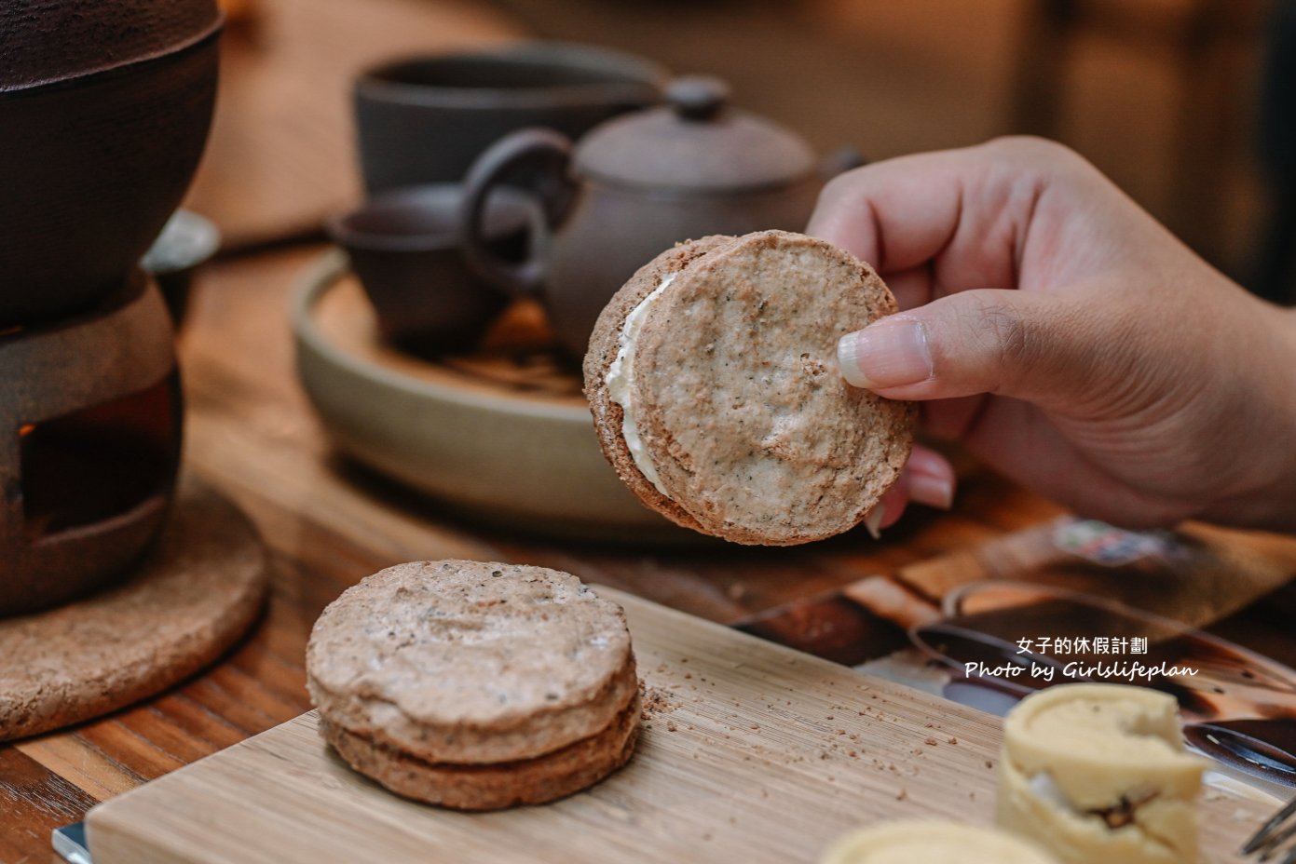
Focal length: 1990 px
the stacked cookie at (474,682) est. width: 5.1 cm
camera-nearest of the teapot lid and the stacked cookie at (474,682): the stacked cookie
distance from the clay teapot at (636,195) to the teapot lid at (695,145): 2.3 cm
